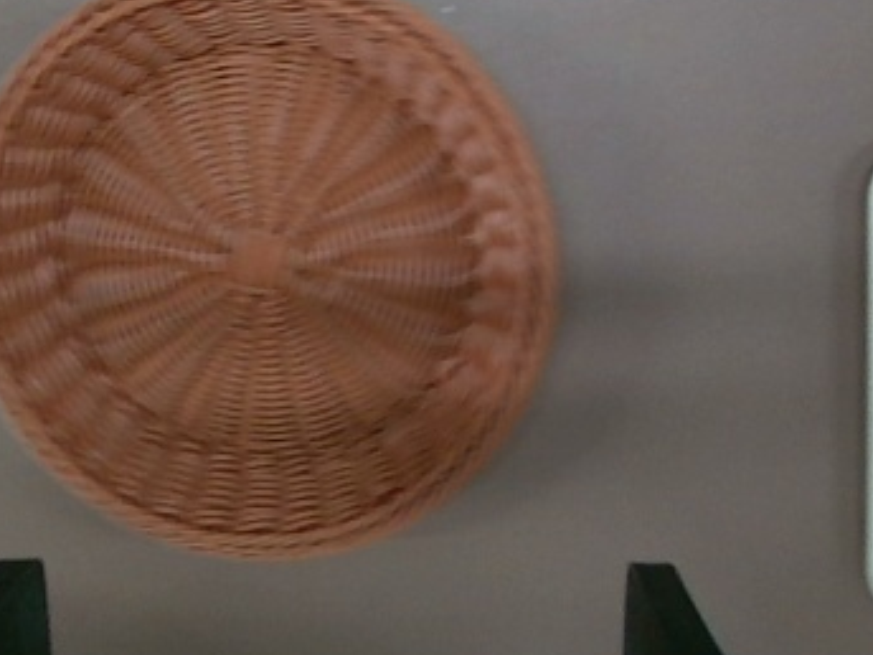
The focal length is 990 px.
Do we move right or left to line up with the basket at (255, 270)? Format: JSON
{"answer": "left"}
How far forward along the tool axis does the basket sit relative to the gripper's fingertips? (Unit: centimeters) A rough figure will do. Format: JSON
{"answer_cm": 35}
